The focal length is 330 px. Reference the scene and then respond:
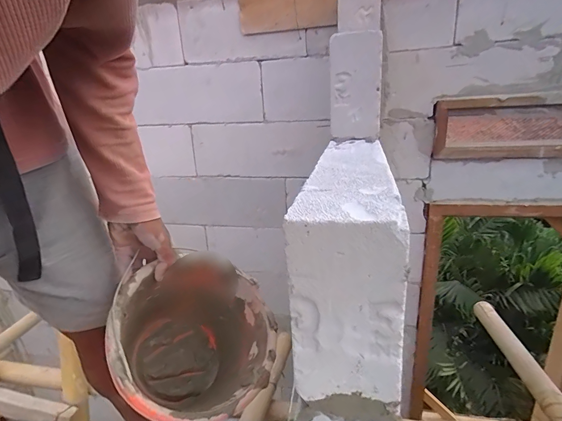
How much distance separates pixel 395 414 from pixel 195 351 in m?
0.411

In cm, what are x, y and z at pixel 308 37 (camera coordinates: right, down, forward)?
(8.7, -55.6, 107.0)

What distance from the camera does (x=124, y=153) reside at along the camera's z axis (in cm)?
44.9

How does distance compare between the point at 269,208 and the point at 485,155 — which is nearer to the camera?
the point at 485,155

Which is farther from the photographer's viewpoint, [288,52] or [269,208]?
[269,208]

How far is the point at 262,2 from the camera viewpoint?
104.3 cm

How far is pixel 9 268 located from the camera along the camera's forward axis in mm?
434

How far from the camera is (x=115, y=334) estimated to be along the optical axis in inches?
16.76

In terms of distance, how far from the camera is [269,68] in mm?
1100

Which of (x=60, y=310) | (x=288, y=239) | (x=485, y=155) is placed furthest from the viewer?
(x=485, y=155)

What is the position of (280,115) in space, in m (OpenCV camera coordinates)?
(0.000, -0.324, 1.133)

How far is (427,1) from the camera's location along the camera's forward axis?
3.020 feet

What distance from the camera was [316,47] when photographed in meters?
1.056

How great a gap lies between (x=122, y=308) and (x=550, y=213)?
119.3 cm

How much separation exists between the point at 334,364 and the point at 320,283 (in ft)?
0.272

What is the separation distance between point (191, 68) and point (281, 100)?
0.335 m

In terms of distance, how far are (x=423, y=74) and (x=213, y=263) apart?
2.929ft

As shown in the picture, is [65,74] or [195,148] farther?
[195,148]

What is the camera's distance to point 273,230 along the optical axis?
4.175 ft

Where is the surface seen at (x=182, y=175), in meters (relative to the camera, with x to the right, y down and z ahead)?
(-0.375, -0.133, 1.275)

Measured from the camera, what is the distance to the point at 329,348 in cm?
29.6

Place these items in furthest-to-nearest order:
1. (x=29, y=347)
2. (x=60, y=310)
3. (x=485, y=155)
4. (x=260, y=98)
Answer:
(x=29, y=347)
(x=260, y=98)
(x=485, y=155)
(x=60, y=310)

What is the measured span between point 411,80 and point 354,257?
3.436ft
